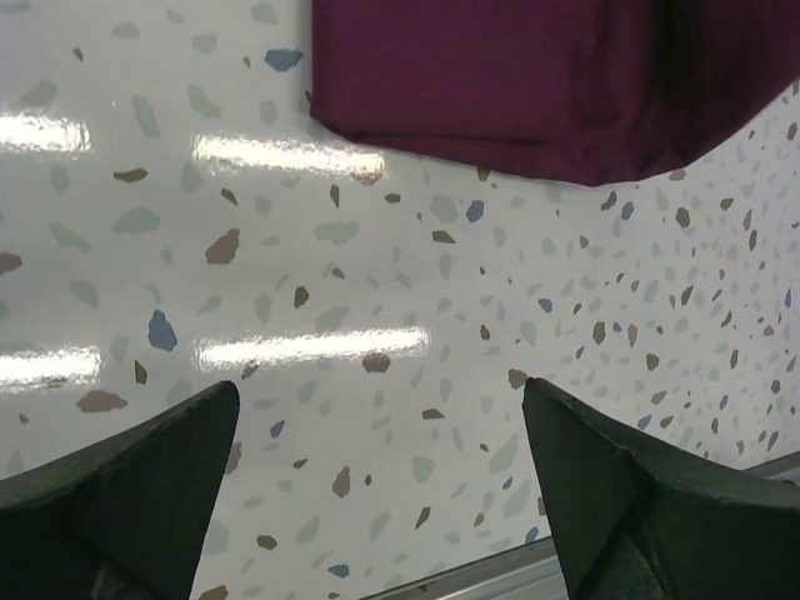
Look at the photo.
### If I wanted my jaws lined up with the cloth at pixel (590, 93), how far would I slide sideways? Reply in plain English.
Roughly 0.129m to the right.

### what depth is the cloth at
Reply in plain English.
I'd estimate 0.317m.

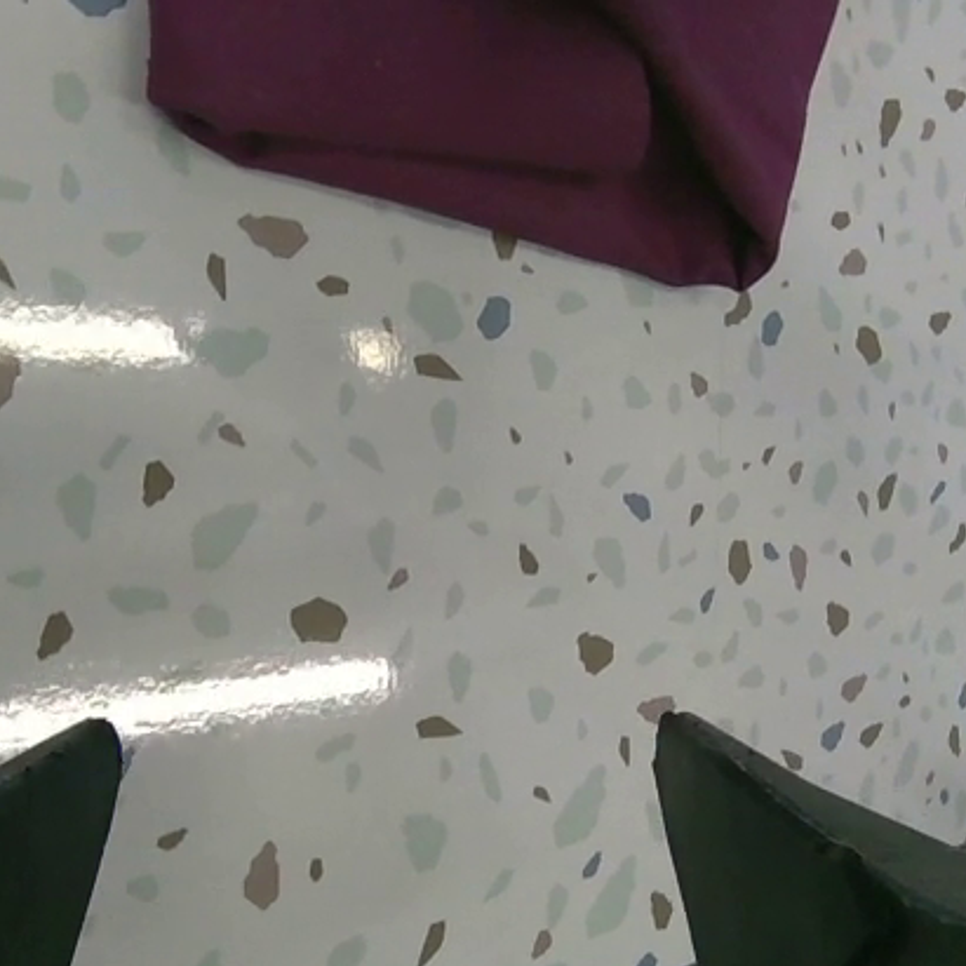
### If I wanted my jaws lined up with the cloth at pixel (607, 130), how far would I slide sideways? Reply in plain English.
Roughly 0.062m to the right.

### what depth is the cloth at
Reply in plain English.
I'd estimate 0.282m.

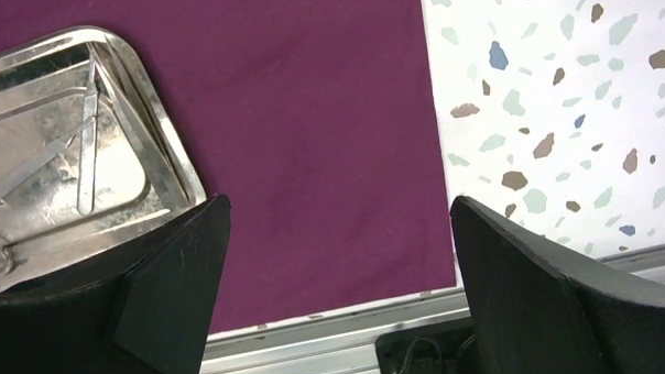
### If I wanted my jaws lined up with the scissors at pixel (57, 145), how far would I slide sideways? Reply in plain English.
Roughly 0.202m to the left.

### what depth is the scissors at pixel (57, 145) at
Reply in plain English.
I'd estimate 0.304m.

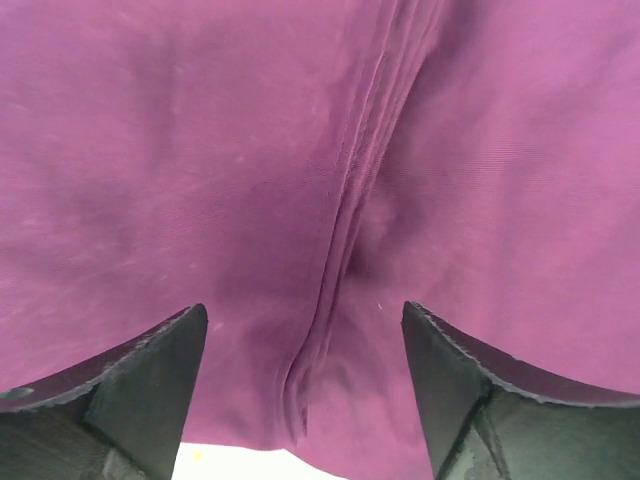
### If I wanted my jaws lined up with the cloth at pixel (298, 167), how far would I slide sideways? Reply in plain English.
Roughly 0.003m to the left.

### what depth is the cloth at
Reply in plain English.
I'd estimate 0.163m.

